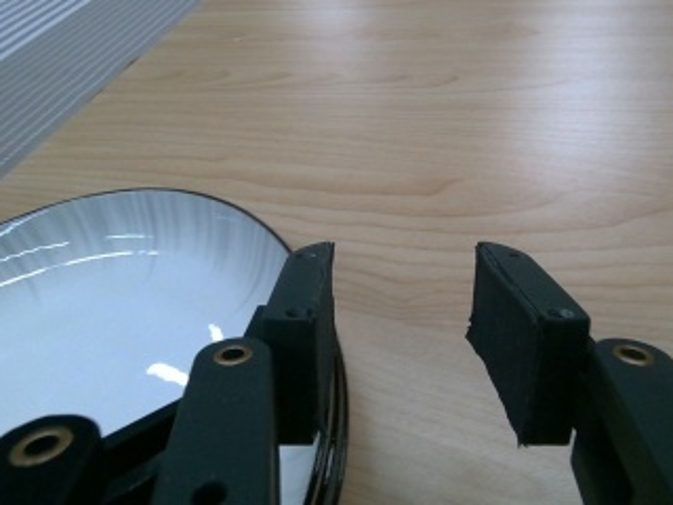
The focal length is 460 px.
Which object has the greater depth, the surface at <295, 301> or the surface at <606, 81>?
the surface at <606, 81>
Do you have the wooden table in sight? (yes/no)
yes
Could you estimate how far the surface at <303, 316> is from the camera?
~0.08 metres
Find the depth of the white plate at <80, 306>.
~0.19 metres
